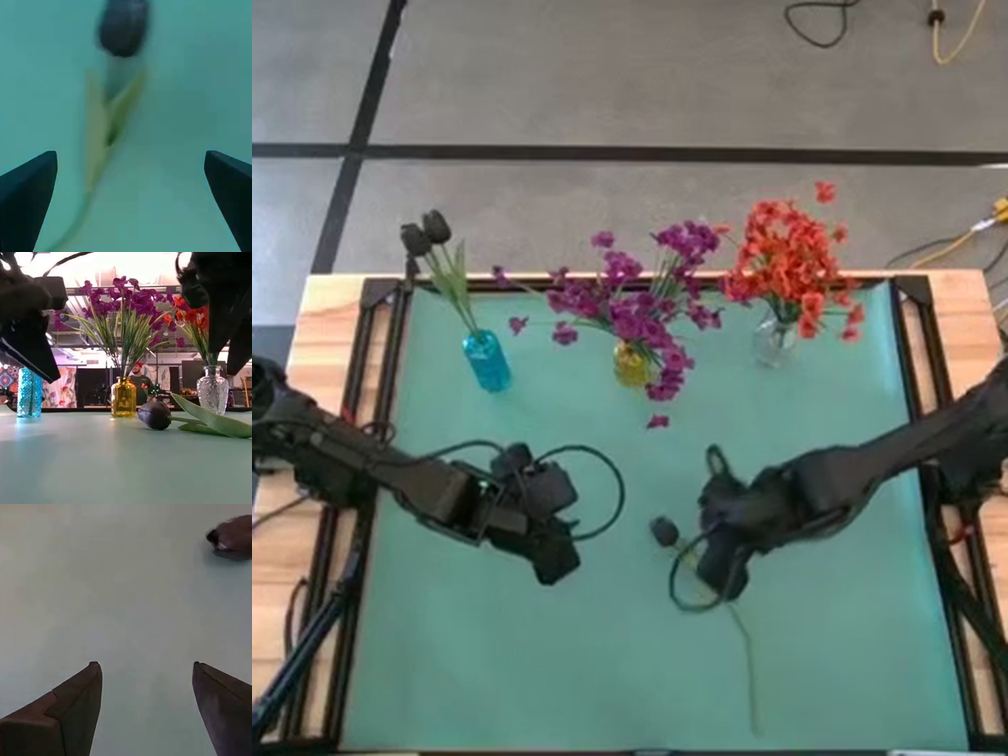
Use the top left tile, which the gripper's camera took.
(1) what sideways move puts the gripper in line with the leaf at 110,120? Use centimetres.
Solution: left by 1.5 centimetres
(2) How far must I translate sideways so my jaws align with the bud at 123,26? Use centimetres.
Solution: left by 0.6 centimetres
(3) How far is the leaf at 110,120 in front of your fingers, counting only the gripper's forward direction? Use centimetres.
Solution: 7.0 centimetres
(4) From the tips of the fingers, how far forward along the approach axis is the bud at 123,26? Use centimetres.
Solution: 6.8 centimetres
